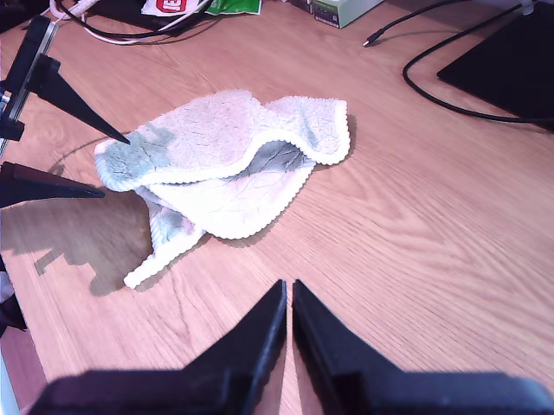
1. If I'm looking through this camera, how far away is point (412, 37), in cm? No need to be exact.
That's 47 cm.
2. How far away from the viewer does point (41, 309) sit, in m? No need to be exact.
Estimated at 0.33 m.
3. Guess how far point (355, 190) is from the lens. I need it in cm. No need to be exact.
About 34 cm.
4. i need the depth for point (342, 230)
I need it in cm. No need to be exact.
Estimated at 32 cm.
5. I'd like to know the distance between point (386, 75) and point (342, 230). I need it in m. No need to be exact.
Close to 0.21 m.
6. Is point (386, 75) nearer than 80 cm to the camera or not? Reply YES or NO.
YES
